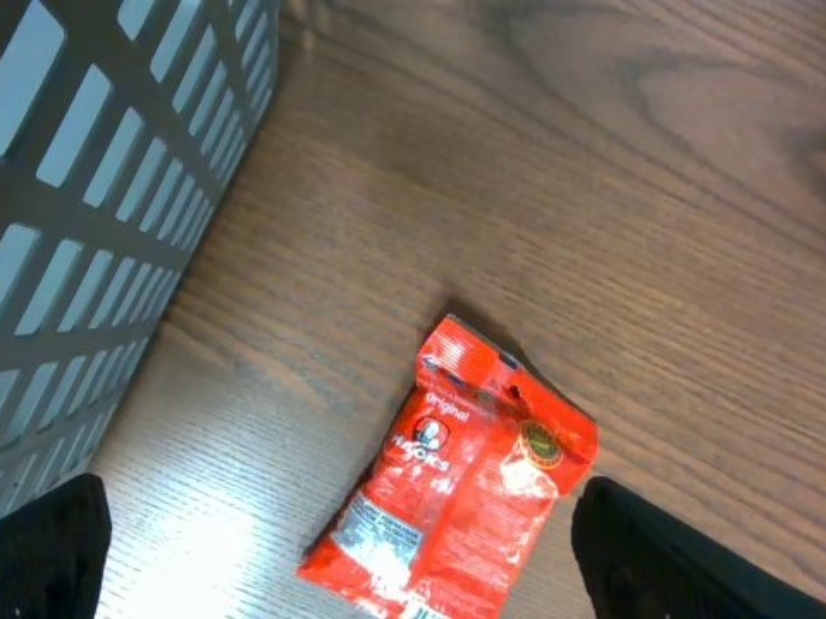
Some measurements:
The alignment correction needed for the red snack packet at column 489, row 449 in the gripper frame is 8 centimeters to the right and 12 centimeters down.
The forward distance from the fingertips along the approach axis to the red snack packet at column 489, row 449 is 16 centimeters.
